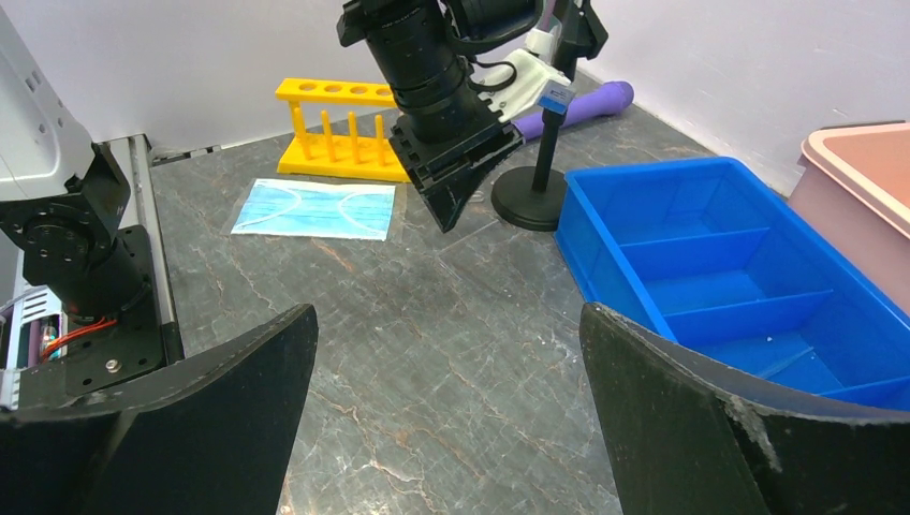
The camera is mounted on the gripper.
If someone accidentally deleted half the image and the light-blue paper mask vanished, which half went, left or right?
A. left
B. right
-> A
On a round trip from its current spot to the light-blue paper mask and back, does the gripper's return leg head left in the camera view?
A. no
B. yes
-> A
